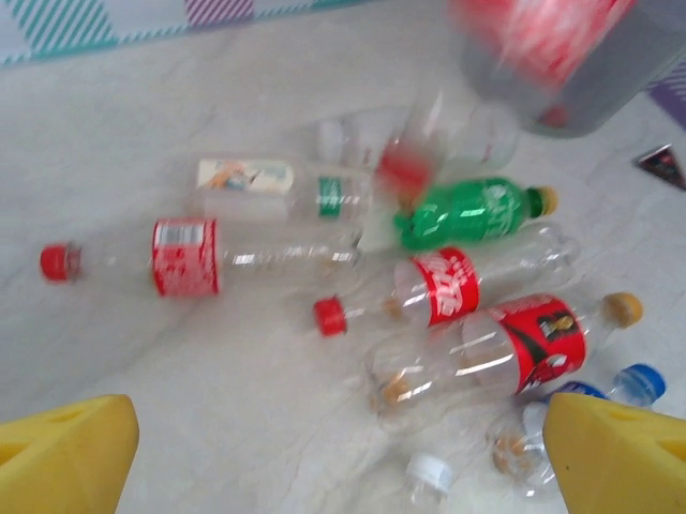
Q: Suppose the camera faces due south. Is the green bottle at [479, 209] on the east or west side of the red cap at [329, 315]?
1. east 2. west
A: 2
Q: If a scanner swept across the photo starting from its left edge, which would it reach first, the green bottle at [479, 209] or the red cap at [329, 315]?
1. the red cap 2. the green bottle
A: 1
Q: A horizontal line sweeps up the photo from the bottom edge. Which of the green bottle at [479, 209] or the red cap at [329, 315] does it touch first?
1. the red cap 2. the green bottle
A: 1
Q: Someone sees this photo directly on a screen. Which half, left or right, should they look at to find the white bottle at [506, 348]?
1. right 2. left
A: 1
